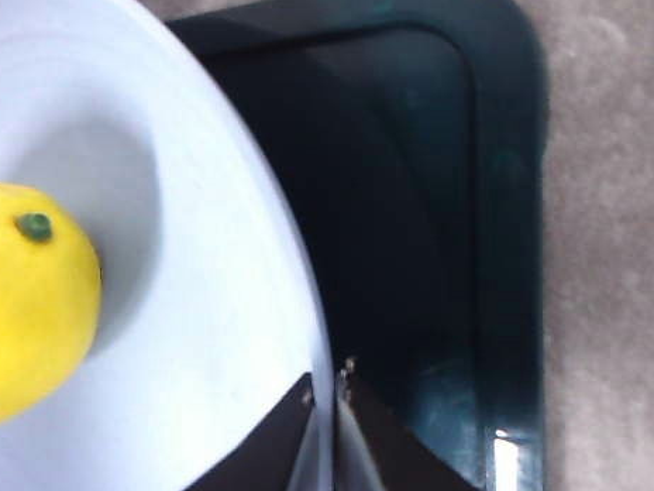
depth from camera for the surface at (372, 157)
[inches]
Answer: About 5.5in from the camera.
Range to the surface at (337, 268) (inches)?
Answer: Somewhere near 5.8in.
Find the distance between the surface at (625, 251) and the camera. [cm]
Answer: Maybe 12.3cm.
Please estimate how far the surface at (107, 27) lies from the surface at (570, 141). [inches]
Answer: About 4.0in.
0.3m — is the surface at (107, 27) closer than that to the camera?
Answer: Yep
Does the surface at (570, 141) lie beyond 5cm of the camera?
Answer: Yep
